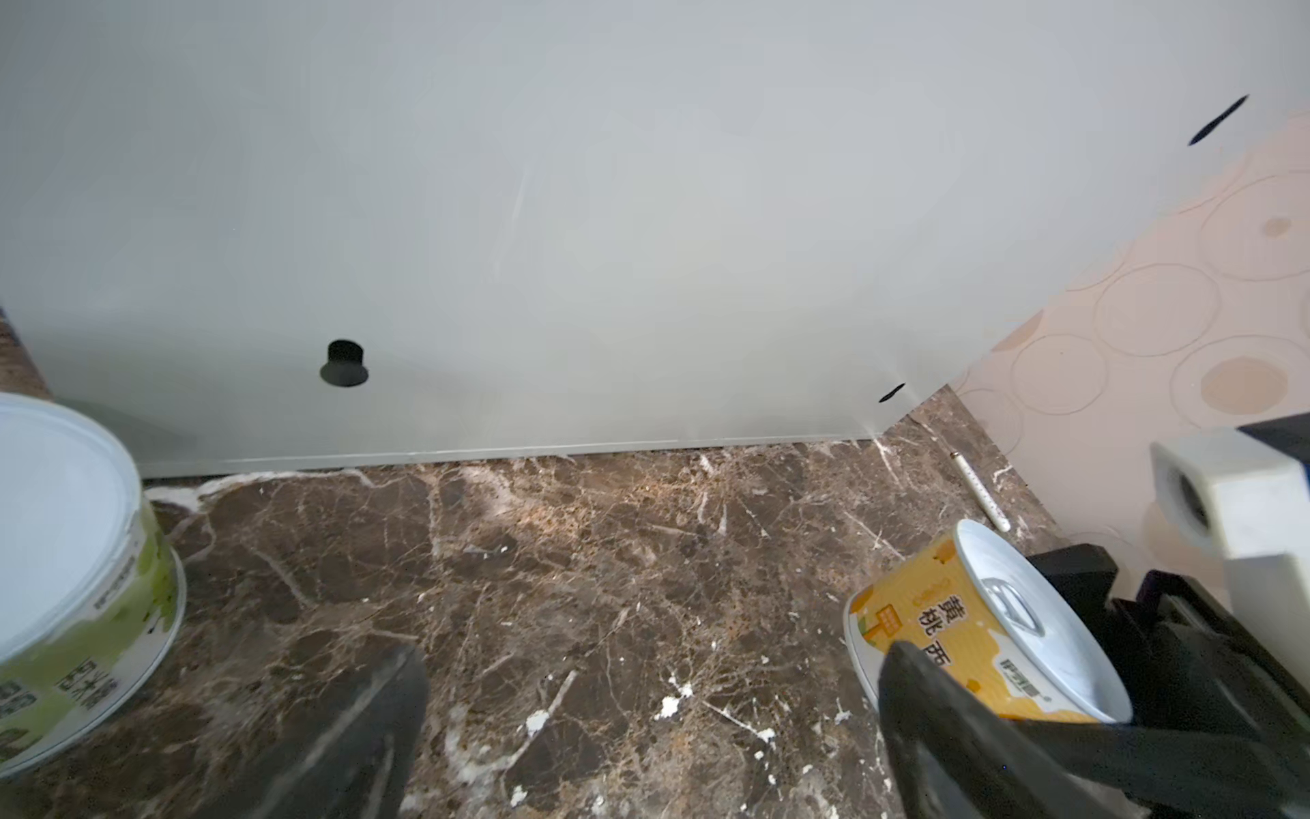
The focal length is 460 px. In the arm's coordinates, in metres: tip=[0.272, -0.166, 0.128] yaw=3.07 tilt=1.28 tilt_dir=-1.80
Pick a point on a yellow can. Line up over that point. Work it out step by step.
Yellow can: pixel (921, 618)
Spot straight below the gripper: (490, 771)
Gap right in the image ≈ 0.130 m
Gap up in the image ≈ 0.040 m
Image right, in the arm's axes = (cos(yaw), sin(yaw)) = (cos(3.07), sin(3.07)) = (-0.997, 0.072)
Image up, in the arm's axes = (-sin(yaw), cos(yaw)) = (-0.072, -0.997)
Move = gap right · image right + gap up · image up = 0.130 · (-0.997, 0.072) + 0.040 · (-0.072, -0.997) = (-0.132, -0.031) m
Goal = tip + move = (0.272, -0.166) + (-0.132, -0.031) = (0.140, -0.197) m
Distance to move = √((-0.132)² + (-0.031)²) = 0.136 m
Already lined up (within 0.02 m)? 0.136 ≥ 0.02, so no
